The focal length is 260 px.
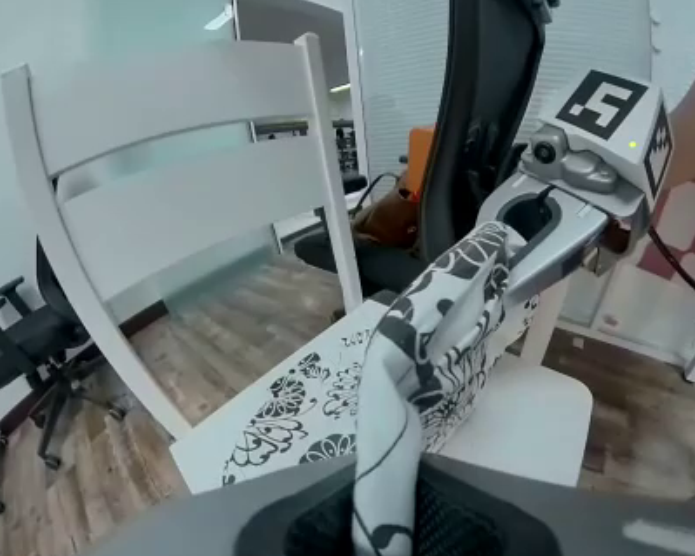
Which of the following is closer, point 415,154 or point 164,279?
point 415,154

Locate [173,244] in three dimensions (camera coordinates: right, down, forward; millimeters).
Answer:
(-185, -40, 260)

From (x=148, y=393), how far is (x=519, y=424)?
0.412m

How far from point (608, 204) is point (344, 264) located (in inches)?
14.63

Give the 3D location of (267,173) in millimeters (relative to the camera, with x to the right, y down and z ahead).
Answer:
(-101, -132, 324)

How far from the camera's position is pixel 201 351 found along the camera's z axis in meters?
1.129

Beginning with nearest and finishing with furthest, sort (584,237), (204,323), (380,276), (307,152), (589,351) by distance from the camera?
1. (584,237)
2. (307,152)
3. (380,276)
4. (589,351)
5. (204,323)

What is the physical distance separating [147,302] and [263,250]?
2.840 feet

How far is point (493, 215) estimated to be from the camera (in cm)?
18.9

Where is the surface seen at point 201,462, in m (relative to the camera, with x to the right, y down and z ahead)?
(-0.172, 0.198, 0.232)

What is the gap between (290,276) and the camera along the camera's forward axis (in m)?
1.661

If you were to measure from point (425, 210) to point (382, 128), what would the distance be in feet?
2.512

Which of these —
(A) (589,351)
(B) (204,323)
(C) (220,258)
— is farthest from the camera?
(C) (220,258)

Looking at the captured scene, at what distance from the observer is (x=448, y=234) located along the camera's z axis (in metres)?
0.480

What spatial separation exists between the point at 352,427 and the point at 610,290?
1.119 metres

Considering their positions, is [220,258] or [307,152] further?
[220,258]

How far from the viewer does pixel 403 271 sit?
1.892 feet

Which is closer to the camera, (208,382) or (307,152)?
(307,152)

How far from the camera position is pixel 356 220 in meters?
0.716

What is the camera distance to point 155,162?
0.235 meters

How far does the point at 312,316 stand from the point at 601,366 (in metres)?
1.261

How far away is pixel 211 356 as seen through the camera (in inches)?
42.95

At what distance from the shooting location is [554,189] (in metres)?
0.160
